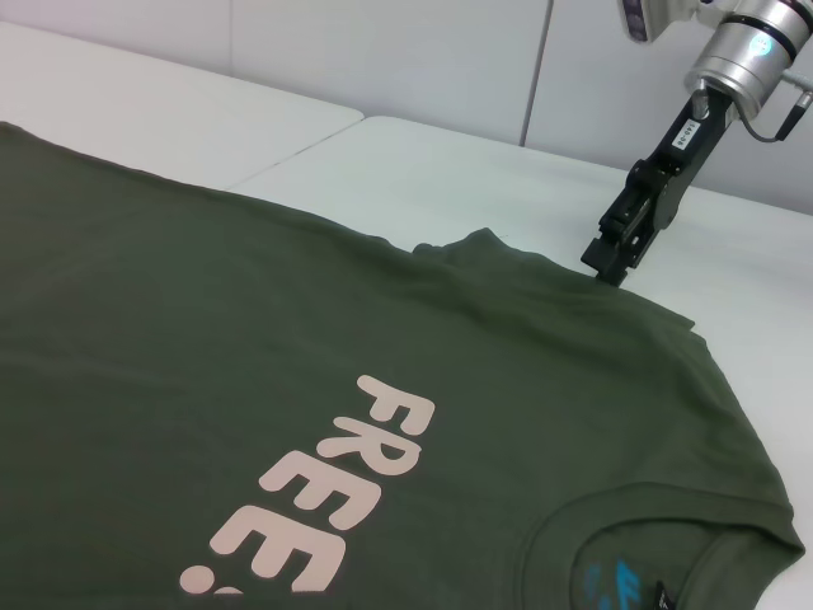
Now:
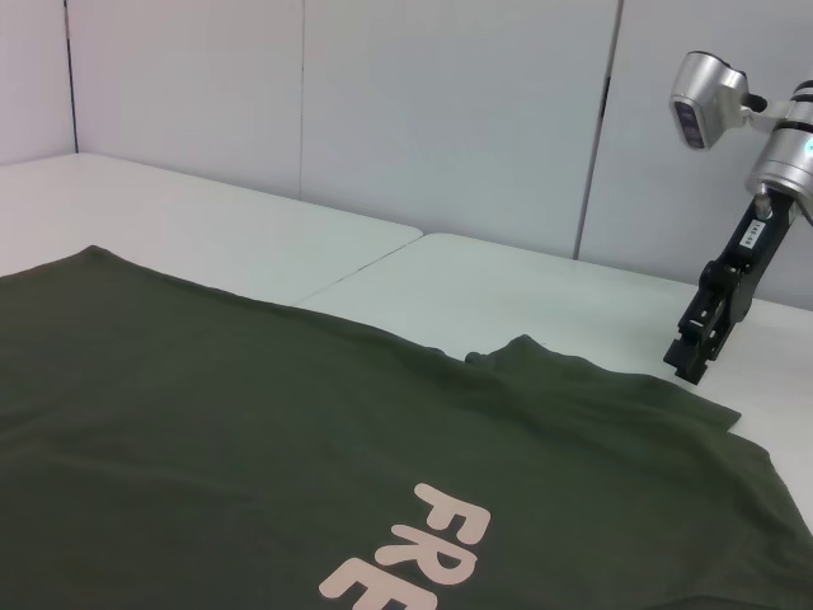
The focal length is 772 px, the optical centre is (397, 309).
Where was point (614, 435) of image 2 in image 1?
[559, 325]
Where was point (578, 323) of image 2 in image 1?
[524, 213]
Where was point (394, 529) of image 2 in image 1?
[336, 421]
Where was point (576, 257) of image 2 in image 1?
[522, 144]
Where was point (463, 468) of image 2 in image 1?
[407, 359]
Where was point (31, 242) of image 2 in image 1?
out of view
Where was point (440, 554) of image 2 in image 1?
[383, 446]
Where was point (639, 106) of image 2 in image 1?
out of view
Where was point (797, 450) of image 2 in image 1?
[736, 339]
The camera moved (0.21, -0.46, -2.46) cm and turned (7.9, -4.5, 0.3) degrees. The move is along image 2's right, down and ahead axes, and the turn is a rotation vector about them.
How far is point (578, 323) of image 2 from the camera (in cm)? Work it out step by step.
Same point in image 1: (524, 213)
Lens distortion: small
With the camera's turn undone = (524, 213) rotated by (-7.9, 4.5, -0.3) degrees = (586, 318)
Shift in x = 586 - 578 = 8 px, too small to triangulate
Estimated depth ≈ 71.0 cm
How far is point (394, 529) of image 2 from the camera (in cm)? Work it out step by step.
Same point in image 1: (336, 421)
Lens distortion: small
With the camera's turn undone = (336, 421) rotated by (-7.9, 4.5, -0.3) degrees = (397, 532)
Shift in x = 397 - 394 = 3 px, too small to triangulate
Estimated depth ≈ 41.9 cm
